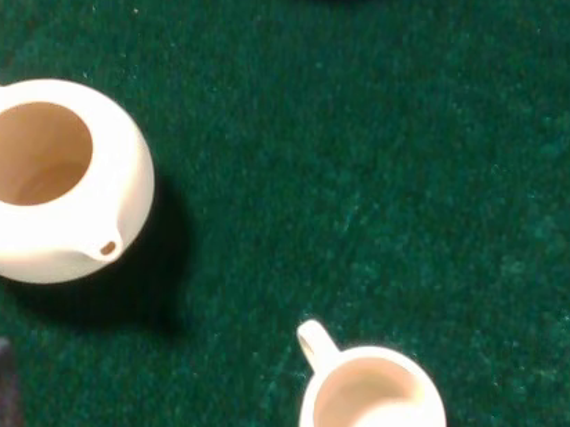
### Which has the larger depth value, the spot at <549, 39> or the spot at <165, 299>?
The spot at <549, 39>

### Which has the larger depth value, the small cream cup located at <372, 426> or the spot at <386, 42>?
The spot at <386, 42>

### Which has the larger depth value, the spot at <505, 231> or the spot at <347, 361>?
The spot at <505, 231>

